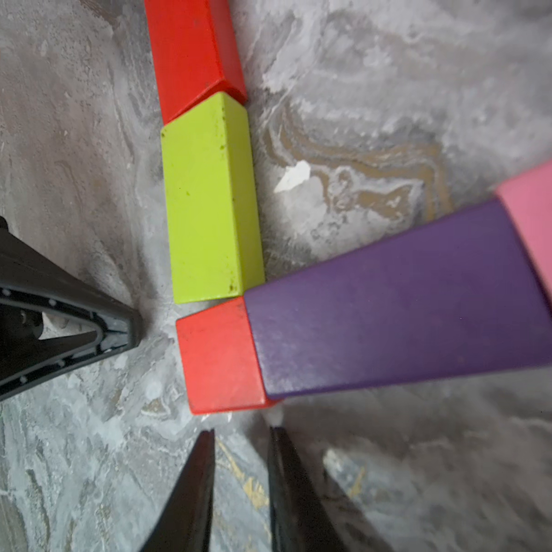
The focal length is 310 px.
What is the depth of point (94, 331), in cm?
12.8
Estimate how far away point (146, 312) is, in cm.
13.7
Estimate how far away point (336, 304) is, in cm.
7.3
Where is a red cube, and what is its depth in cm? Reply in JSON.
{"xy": [220, 355], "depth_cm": 9.3}
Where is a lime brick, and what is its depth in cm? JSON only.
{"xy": [210, 200], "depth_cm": 9.7}
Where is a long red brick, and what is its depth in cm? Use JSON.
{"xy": [191, 53], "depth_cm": 10.3}
